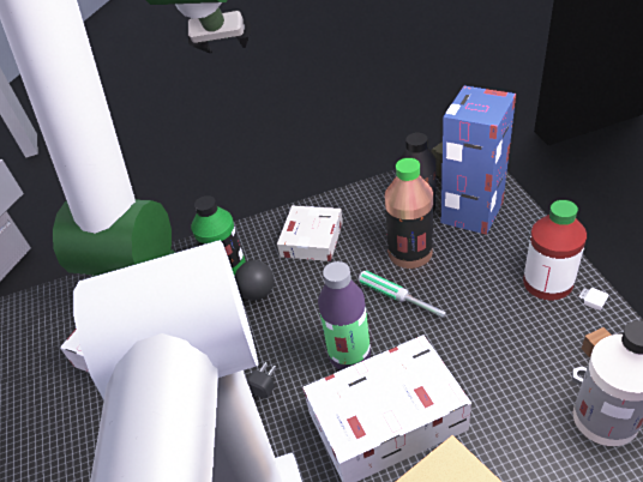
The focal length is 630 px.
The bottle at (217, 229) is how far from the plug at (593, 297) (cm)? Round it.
51 cm
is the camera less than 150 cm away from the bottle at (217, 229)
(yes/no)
yes
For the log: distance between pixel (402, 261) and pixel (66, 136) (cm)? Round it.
47 cm
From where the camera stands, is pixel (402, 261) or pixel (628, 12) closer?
pixel (402, 261)
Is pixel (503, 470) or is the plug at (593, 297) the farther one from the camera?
the plug at (593, 297)
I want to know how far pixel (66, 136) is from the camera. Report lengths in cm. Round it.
74 cm
